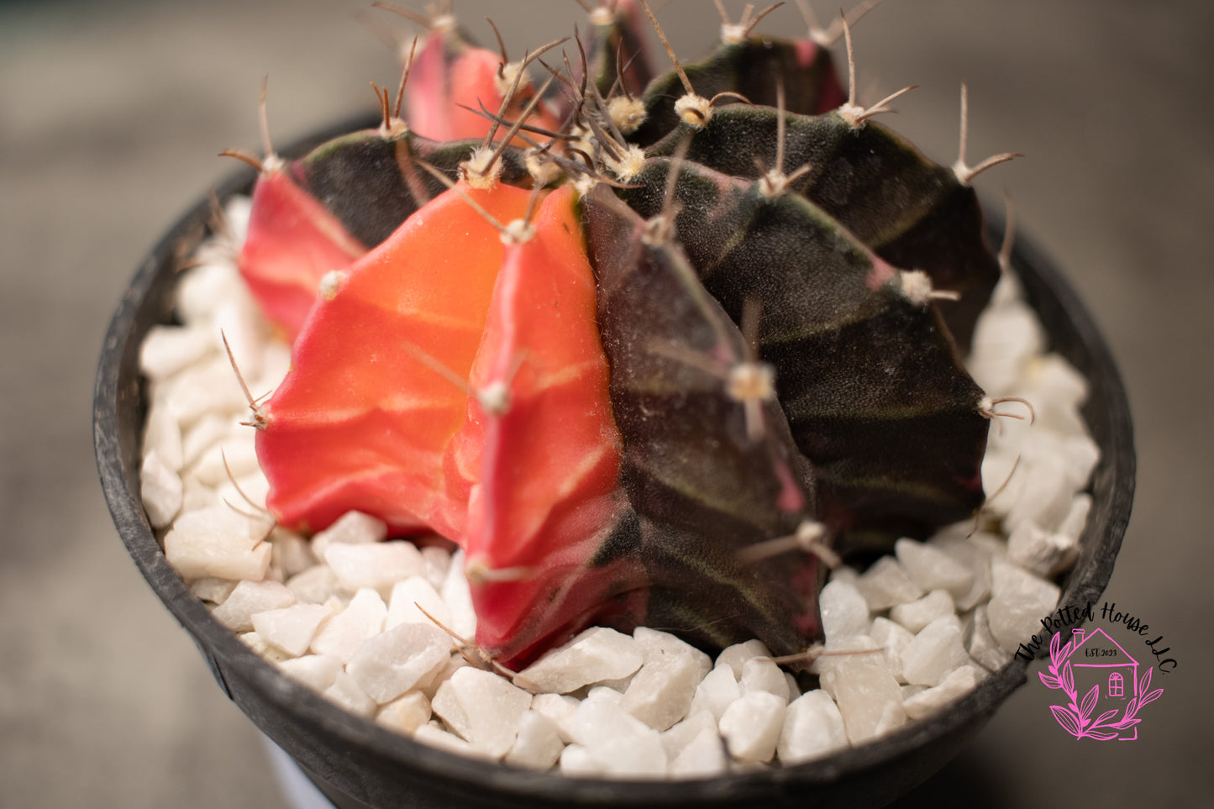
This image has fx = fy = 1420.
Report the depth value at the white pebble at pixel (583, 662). About 11cm.
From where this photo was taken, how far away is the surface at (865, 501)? About 12cm.
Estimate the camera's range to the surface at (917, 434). About 11cm.
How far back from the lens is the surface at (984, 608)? About 12cm.
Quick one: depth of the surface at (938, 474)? About 12cm.
